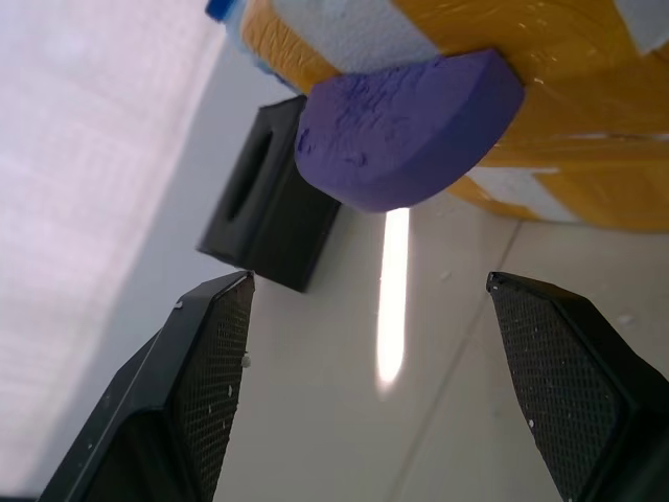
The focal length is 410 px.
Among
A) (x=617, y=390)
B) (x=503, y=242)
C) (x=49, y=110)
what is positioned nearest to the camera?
(x=617, y=390)

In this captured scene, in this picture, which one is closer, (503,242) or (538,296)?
(538,296)

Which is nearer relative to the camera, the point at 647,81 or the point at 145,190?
the point at 647,81

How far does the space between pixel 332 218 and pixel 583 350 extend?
38.2 centimetres

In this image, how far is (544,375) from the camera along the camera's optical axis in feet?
0.257

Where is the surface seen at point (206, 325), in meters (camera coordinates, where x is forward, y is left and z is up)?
(0.070, 0.022, -0.013)

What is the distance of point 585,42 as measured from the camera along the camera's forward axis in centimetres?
7.6

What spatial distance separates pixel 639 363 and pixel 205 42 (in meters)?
0.685

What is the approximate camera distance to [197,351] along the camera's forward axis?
6.6 cm

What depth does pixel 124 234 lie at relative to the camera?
61.7 centimetres

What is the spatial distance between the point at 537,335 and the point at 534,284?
1.3 cm

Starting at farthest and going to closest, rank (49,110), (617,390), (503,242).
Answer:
(49,110)
(503,242)
(617,390)

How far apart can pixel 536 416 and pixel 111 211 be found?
2.117 ft

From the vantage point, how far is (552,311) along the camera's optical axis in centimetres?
7.5

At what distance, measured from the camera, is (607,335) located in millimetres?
68

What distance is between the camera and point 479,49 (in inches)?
3.29

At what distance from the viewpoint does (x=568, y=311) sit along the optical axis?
0.240 ft

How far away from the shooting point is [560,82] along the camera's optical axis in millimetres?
90

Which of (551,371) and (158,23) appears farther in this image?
(158,23)

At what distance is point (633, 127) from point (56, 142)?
646 mm

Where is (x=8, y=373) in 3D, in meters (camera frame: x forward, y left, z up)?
(0.587, 0.470, -0.176)

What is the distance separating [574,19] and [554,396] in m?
0.068

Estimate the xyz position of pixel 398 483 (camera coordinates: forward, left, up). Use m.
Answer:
(0.219, -0.034, -0.124)
